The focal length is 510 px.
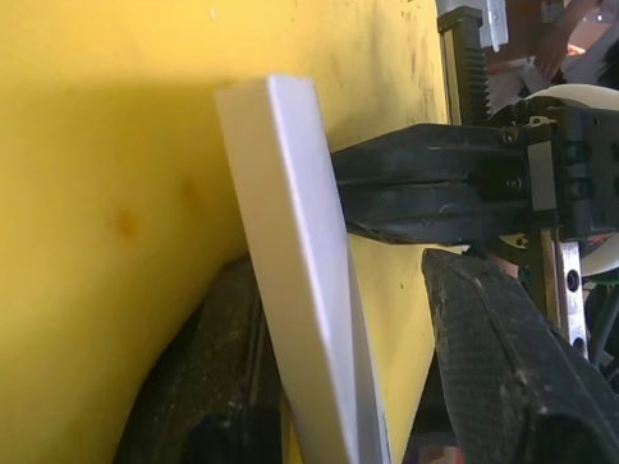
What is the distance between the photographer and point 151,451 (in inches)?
2.31

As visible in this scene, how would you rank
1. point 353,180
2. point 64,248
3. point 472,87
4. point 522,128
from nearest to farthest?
point 64,248 < point 353,180 < point 522,128 < point 472,87

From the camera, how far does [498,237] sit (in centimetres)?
15.6

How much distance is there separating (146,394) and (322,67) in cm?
9.1

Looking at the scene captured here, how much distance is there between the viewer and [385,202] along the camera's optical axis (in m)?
0.119

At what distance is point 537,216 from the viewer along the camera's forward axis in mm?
142

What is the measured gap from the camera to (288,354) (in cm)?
6.3

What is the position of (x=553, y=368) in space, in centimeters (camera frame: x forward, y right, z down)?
(6.2, 3.0, 1.7)

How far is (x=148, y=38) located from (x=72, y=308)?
39mm

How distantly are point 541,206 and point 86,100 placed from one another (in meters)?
0.121

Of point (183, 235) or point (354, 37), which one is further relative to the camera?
point (354, 37)

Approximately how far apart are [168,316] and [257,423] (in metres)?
0.019

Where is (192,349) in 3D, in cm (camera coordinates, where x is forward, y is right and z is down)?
(6.7, -1.5, 1.5)

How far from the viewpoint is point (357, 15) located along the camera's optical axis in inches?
6.24

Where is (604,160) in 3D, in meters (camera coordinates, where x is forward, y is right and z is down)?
(0.138, 0.081, -0.020)

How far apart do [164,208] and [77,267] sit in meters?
0.015

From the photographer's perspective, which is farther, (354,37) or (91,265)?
(354,37)

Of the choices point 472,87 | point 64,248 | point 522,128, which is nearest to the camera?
point 64,248

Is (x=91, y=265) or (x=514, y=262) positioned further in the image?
(x=514, y=262)

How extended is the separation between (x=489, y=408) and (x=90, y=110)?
0.064m

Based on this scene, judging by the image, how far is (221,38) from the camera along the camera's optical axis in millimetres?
87

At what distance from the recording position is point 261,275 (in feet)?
0.203

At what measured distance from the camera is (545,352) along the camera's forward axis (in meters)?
0.064
